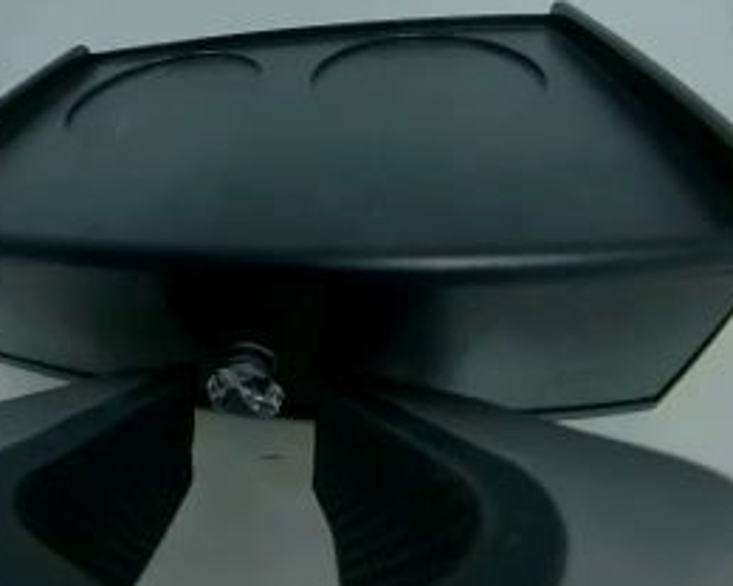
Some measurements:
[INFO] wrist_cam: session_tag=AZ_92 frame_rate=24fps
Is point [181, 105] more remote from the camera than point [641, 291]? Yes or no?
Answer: yes
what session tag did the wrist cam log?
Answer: The logged session tag is AZ_92.
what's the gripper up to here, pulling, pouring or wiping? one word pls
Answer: Pulling
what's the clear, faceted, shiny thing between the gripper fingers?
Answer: It looks like a crystal-style knob on the front of the dark box.
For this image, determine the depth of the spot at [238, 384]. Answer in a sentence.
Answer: It's roughly 10 cm from the lens.
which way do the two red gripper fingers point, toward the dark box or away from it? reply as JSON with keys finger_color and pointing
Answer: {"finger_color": "black/dark grey, not red", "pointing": "toward the dark box"}
